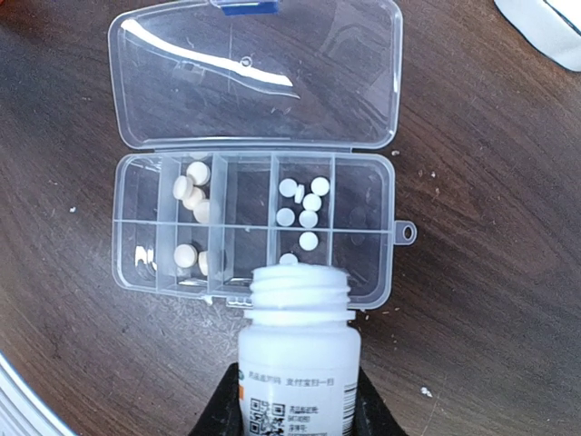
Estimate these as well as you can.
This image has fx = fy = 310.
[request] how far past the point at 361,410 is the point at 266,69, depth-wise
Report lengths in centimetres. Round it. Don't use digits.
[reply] eight centimetres
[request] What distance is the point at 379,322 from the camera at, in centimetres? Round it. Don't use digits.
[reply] fourteen centimetres
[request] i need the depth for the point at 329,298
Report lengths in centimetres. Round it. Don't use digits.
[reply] seven centimetres
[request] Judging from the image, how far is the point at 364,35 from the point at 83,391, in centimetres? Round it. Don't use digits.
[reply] twenty-eight centimetres
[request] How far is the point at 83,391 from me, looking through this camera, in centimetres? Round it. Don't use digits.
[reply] fifteen centimetres
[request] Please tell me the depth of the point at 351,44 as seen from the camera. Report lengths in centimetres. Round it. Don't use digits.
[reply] fourteen centimetres
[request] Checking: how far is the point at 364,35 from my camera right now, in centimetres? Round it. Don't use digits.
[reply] fourteen centimetres
